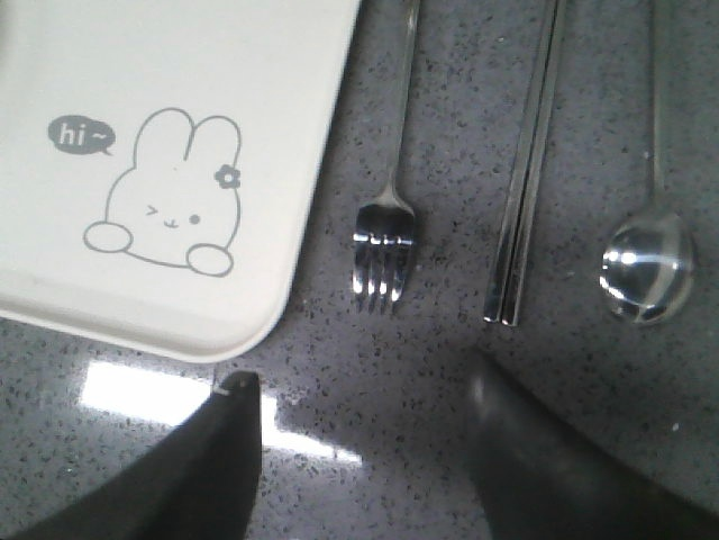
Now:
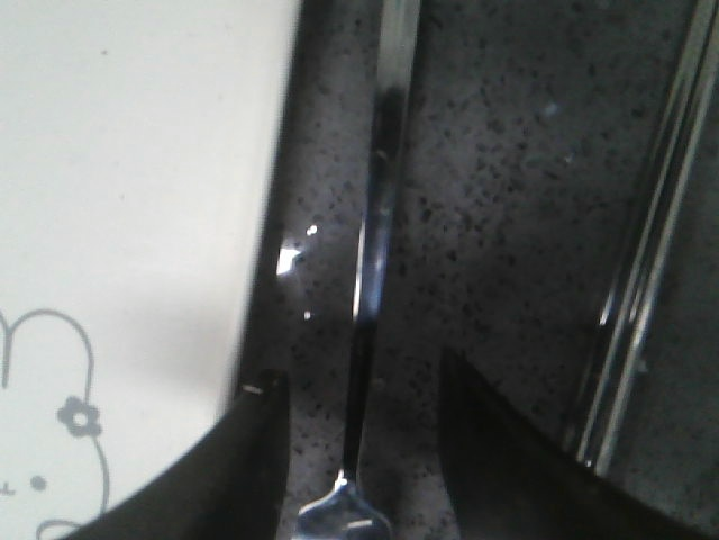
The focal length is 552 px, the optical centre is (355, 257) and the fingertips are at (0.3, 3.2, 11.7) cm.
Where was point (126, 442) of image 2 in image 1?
[254, 190]
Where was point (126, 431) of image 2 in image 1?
[255, 184]
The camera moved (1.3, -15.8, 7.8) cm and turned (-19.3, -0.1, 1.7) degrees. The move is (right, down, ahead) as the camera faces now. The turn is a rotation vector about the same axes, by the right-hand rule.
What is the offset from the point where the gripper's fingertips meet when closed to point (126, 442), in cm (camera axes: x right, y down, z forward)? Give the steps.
Match in image 1: (254, 190)
Lens distortion: small
Without the rotation = (254, 190) rotated by (19.3, 0.1, -1.7) degrees = (239, -11)
Parallax in y = -11 - 442 = -453 px
Pixels from centre = -11 - 257 = -268 px
Depth = (focal length · move down - pixels from centre · move ahead) / parallax = (552 · (-15.8) - (-268) · 7.8) / (-453) = (-8721.6 - (-2090.4)) / (-453) = -6631.2 / (-453) = 14.6 cm
Right of the camera = (x - centre x) · depth / focal length = (126 - 355) · 14.6 / 552 = -6.1 cm
Down from the camera = (y - centre y) · depth / focal length = (442 - 257) · 14.6 / 552 = 4.9 cm
From the fingertips = (right, down, depth) - fingertips = (-6.1, 4.9, 14.6) - (0.3, 3.2, 11.7) = (-6.4, 1.7, 2.9) cm
Between the fingers? no
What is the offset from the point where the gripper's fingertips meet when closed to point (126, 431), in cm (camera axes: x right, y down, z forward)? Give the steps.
Match in image 1: (255, 184)
Lens distortion: small
Without the rotation = (255, 184) rotated by (19.3, 0.1, -1.7) degrees = (240, -19)
Parallax in y = -19 - 431 = -450 px
Pixels from centre = -19 - 257 = -276 px
Depth = (focal length · move down - pixels from centre · move ahead) / parallax = (552 · (-15.8) - (-276) · 7.8) / (-450) = (-8721.6 - (-2152.8)) / (-450) = -6568.8 / (-450) = 14.6 cm
Right of the camera = (x - centre x) · depth / focal length = (126 - 355) · 14.6 / 552 = -6.1 cm
Down from the camera = (y - centre y) · depth / focal length = (431 - 257) · 14.6 / 552 = 4.6 cm
From the fingertips = (right, down, depth) - fingertips = (-6.1, 4.6, 14.6) - (0.3, 3.2, 11.7) = (-6.4, 1.4, 2.9) cm
Between the fingers? no
